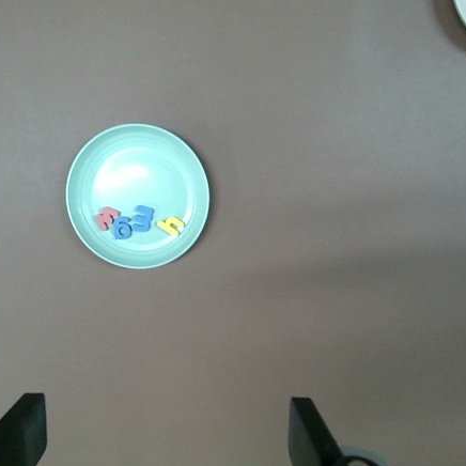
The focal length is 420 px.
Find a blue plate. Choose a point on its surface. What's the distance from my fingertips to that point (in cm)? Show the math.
Where the fingertips would meet: at (168, 417), depth ≈ 16.4 cm
Blue plate: at (138, 195), depth ≈ 59.3 cm
Forward = object depth - fingertip depth = 59.3 - 16.4 = 42.9 cm
Right of the fingertips ≈ -7.0 cm
Down from the fingertips ≈ -15.7 cm
Straight-line distance = √(forward² + right² + down²) = √(42.9² + (-7.0)² + (-15.7)²) = 46.2 cm
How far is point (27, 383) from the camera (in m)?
0.658
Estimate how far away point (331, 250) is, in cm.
61.2
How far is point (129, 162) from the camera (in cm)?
58.4
